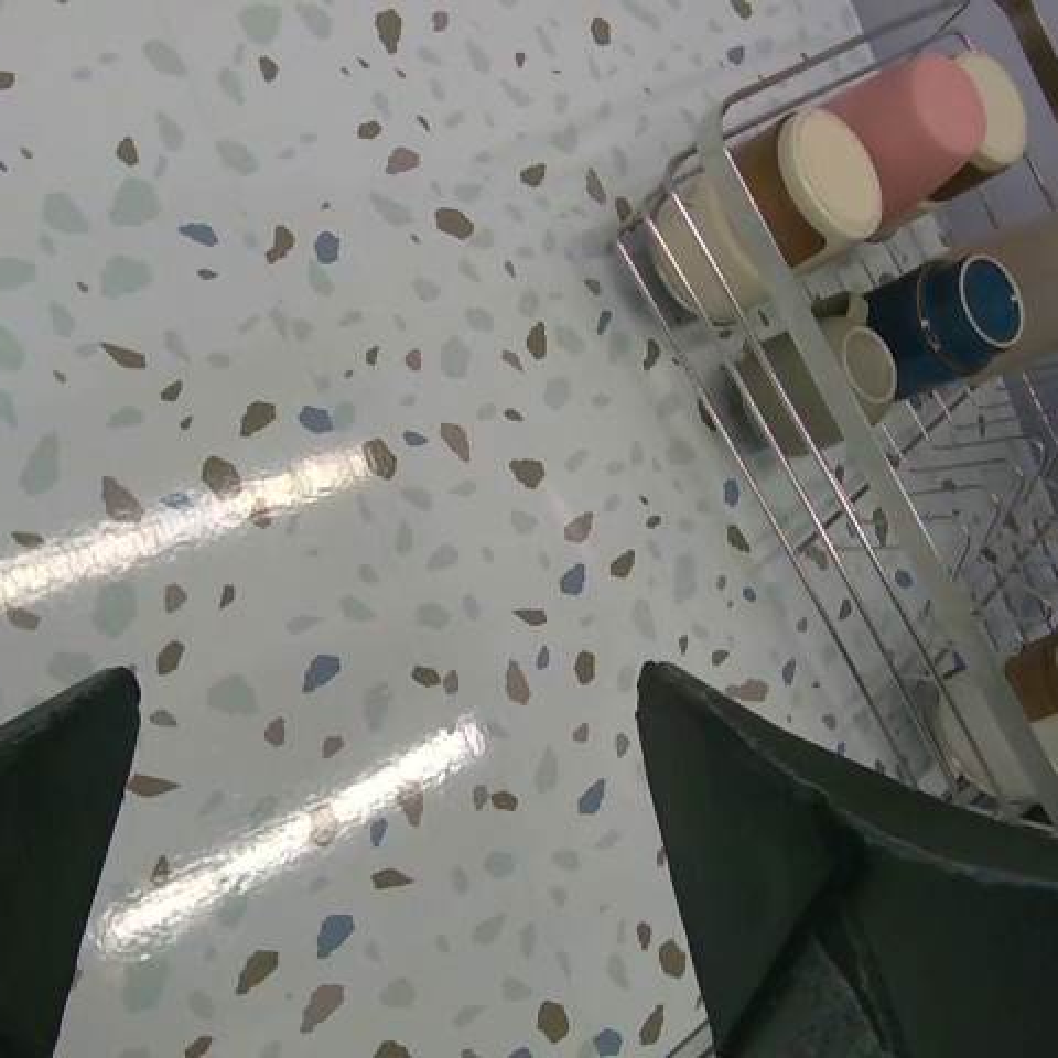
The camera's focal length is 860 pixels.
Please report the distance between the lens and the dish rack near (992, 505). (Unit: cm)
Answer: The camera is 58.7 centimeters from the dish rack near (992, 505).
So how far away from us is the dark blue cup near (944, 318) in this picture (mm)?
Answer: Close to 427 millimeters.
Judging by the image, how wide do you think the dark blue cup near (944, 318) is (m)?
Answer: Best guess: 0.068 meters.
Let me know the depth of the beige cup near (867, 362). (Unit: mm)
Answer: It's 425 millimeters away.
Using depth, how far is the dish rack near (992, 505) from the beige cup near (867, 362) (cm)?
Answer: Close to 24.3 centimeters.
